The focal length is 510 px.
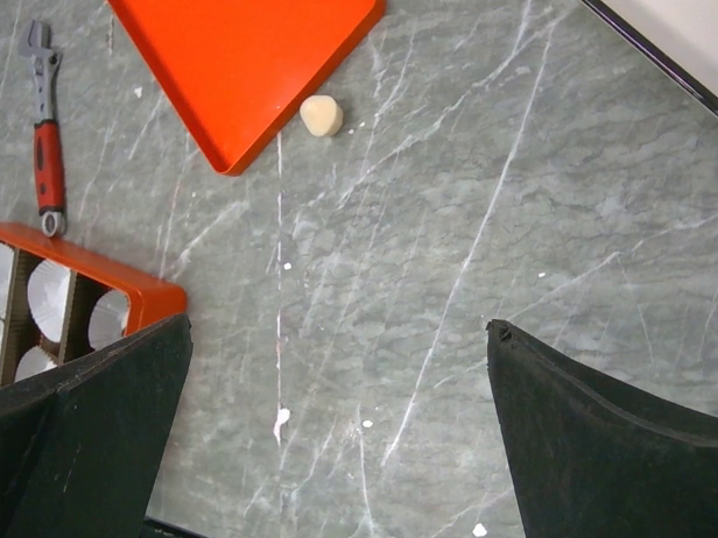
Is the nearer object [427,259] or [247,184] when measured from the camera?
[427,259]

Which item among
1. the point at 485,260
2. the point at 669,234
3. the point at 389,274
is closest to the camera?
the point at 669,234

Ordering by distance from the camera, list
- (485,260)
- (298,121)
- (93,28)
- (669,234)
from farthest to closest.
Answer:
1. (93,28)
2. (298,121)
3. (485,260)
4. (669,234)

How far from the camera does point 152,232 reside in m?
0.50

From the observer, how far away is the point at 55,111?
0.58 metres

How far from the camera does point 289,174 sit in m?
0.42

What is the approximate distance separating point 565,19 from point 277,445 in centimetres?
38.8

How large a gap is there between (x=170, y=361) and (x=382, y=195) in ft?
0.89

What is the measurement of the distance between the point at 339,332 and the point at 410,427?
0.09 meters

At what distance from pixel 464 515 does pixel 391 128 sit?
285 mm

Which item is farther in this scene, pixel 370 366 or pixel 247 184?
pixel 247 184

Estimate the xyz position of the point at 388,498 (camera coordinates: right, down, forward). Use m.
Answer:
(0.022, 0.174, 0.383)

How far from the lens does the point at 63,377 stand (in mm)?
94

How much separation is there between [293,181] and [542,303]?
22.0 centimetres

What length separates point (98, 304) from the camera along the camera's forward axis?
50.0cm

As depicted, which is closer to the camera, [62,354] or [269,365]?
[269,365]

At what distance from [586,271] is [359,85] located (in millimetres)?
217

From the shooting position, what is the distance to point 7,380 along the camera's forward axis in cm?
55.8

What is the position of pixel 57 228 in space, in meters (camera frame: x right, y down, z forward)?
(-0.341, -0.045, 0.564)

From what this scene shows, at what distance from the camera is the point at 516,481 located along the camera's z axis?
12.0 cm

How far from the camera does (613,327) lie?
0.31 metres

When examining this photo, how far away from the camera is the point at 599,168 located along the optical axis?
0.31 meters

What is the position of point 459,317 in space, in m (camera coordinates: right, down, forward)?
(0.071, 0.034, 0.357)
